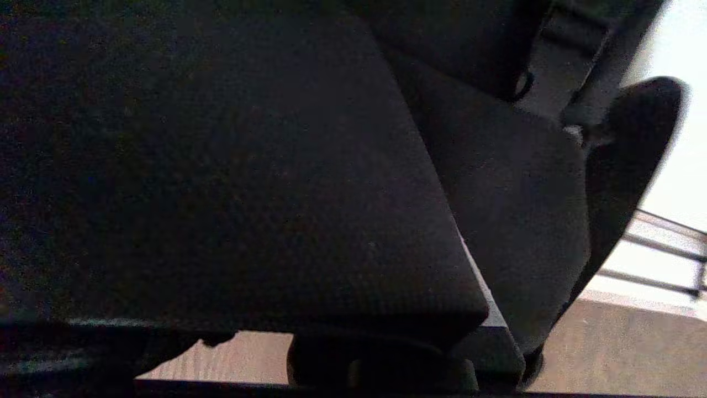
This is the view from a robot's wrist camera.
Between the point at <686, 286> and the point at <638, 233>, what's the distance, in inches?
My estimate is 4.9 in.
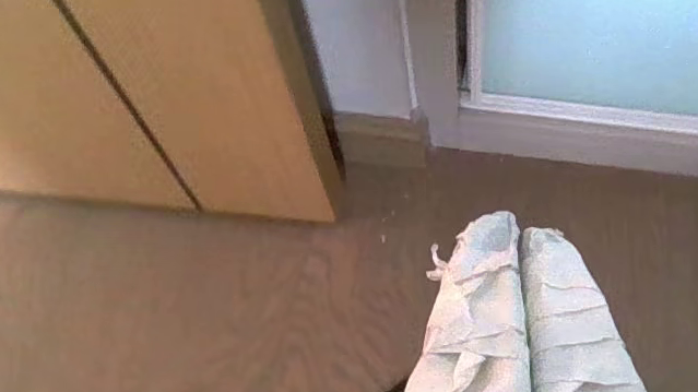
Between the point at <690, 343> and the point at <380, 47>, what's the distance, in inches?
My estimate is 16.7 in.
